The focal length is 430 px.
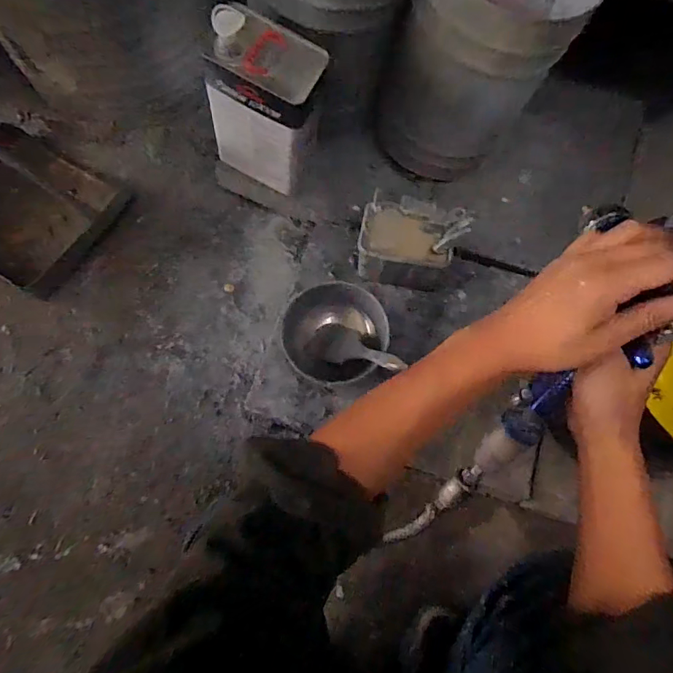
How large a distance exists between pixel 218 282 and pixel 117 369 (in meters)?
0.247

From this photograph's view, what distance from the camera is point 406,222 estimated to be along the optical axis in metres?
0.722

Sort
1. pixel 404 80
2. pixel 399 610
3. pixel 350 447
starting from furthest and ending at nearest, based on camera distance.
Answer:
pixel 404 80
pixel 399 610
pixel 350 447

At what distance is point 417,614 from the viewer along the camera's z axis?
0.676 m

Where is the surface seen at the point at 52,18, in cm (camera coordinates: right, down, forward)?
(-49.0, -54.8, 75.0)

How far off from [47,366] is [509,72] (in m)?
0.912

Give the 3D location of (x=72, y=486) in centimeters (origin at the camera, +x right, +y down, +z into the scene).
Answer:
(-44.4, 25.2, 73.1)

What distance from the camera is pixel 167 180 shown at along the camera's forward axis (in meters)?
0.907

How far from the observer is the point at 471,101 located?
784mm

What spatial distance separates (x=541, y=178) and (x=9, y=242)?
3.286 feet

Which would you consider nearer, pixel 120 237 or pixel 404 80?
pixel 404 80

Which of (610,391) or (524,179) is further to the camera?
(524,179)

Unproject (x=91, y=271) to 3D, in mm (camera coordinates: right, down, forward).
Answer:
(-474, -125, 841)

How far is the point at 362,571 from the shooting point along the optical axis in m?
0.696

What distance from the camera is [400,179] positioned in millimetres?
891

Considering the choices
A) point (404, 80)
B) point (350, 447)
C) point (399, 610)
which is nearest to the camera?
point (350, 447)

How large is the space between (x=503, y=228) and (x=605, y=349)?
0.631 meters

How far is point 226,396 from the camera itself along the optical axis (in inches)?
31.44

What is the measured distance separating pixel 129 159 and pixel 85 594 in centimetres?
79.5

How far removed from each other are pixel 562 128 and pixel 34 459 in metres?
1.135

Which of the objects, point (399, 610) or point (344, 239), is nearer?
point (399, 610)

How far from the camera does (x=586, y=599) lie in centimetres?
32.2

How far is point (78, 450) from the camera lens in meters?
0.767
